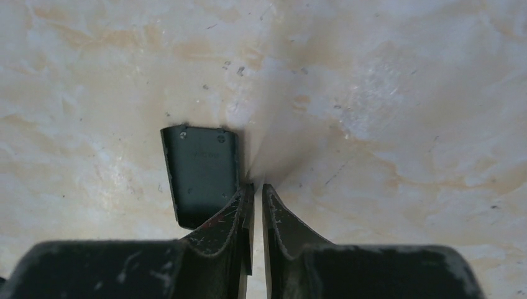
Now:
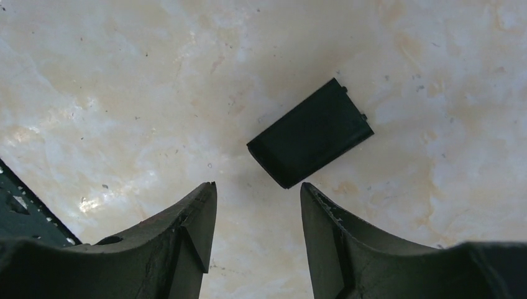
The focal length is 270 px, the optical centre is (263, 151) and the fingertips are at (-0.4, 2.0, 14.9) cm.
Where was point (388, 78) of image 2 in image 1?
[207, 87]
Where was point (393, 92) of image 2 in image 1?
[225, 93]
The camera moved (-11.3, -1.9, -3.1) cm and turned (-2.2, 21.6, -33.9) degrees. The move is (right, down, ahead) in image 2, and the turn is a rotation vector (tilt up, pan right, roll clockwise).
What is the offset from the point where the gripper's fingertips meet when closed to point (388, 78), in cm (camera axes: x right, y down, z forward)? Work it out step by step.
In image 1: (207, 87)
Lens distortion: small
Corrected for the turn = (207, 87) rotated by (2.2, -21.6, 33.9) degrees = (151, 12)
Parallax in x = 151 - 388 = -237 px
Pixels from centre = 151 - 263 = -112 px
Depth = (focal length * move right - pixels from centre * move ahead) / parallax = (270 * (-11.3) - (-112) * (-3.1)) / (-237) = (-3051 - 347.2) / (-237) = -3398.2 / (-237) = 14.3 cm
Right of the camera = (x - centre x) * depth / focal length = (388 - 263) * 14.3 / 270 = 6.6 cm
Down from the camera = (y - centre y) * depth / focal length = (78 - 151) * 14.3 / 270 = -3.9 cm
From the fingertips = (right, down, depth) - fingertips = (6.6, -3.9, 14.3) - (-0.4, 2.0, 14.9) = (7.0, -5.9, -0.6) cm
Would closing now pinch that exact spot? no
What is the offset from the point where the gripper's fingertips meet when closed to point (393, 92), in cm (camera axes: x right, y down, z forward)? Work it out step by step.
In image 1: (225, 93)
Lens distortion: small
Corrected for the turn = (225, 93) rotated by (2.2, -21.6, 33.9) degrees = (165, 32)
Parallax in x = 165 - 393 = -228 px
Pixels from centre = 165 - 263 = -98 px
Depth = (focal length * move right - pixels from centre * move ahead) / parallax = (270 * (-11.3) - (-98) * (-3.1)) / (-228) = (-3051 - 303.8) / (-228) = -3354.8 / (-228) = 14.7 cm
Right of the camera = (x - centre x) * depth / focal length = (393 - 263) * 14.7 / 270 = 7.1 cm
Down from the camera = (y - centre y) * depth / focal length = (92 - 151) * 14.7 / 270 = -3.2 cm
From the fingertips = (right, down, depth) - fingertips = (7.1, -3.2, 14.7) - (-0.4, 2.0, 14.9) = (7.5, -5.2, -0.2) cm
Would closing now pinch that exact spot? no
